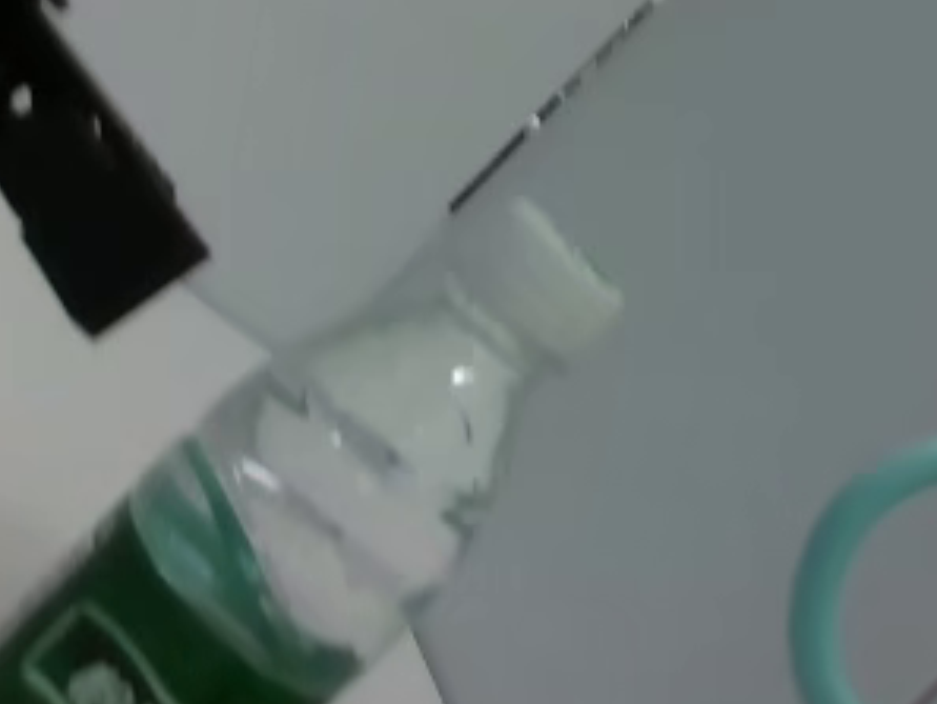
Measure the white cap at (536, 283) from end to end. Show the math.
Actual span ≈ 3.4 cm
Endpoints: (473, 218), (589, 339)
Span in the image = √((589 - 473)² + (339 - 218)²) = 168 px
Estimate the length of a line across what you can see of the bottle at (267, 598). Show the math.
Actual span ≈ 5.5 cm
Endpoints: (145, 476), (348, 679)
Span in the image = √((348 - 145)² + (679 - 476)²) = 287 px
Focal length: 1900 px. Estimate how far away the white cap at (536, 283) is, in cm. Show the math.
Distance from the camera = focal length · actual span / span in the image = 1900 · 3.4 / 168 = 38.5 cm
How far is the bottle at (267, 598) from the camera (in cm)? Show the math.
Distance from the camera = focal length · actual span / span in the image = 1900 · 5.5 / 287 = 36.4 cm
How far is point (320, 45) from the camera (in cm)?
85.4
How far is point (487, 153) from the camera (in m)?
0.899
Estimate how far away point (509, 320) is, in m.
0.368
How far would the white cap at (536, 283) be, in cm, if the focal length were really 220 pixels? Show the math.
Distance from the camera = focal length · actual span / span in the image = 220 · 3.4 / 168 = 4.5 cm
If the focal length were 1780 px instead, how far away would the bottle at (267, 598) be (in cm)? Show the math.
Distance from the camera = focal length · actual span / span in the image = 1780 · 5.5 / 287 = 34.1 cm
